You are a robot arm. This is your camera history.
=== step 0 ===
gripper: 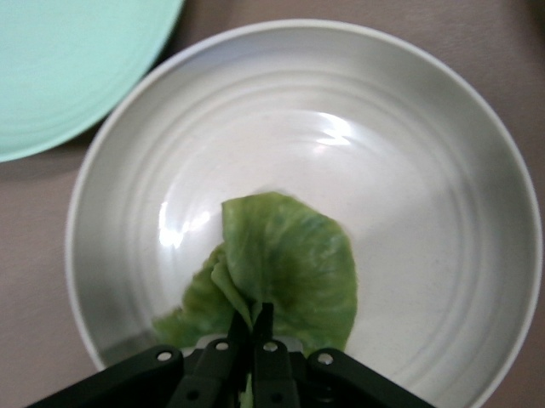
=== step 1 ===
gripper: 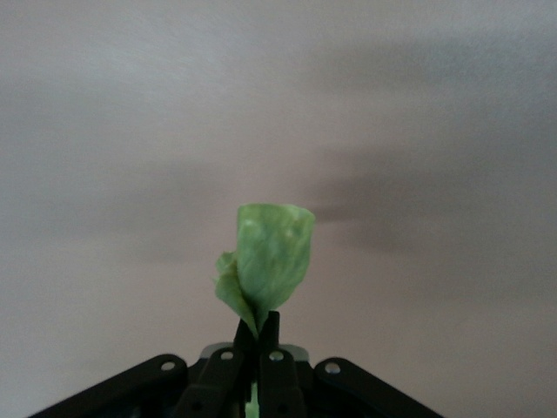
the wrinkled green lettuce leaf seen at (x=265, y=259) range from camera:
14.1 cm
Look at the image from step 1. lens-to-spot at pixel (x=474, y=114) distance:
27.0 cm
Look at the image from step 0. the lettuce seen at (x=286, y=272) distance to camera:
13.8 cm
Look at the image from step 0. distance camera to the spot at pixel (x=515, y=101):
14.9 cm
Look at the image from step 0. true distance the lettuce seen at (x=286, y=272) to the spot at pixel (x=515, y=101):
12.9 cm
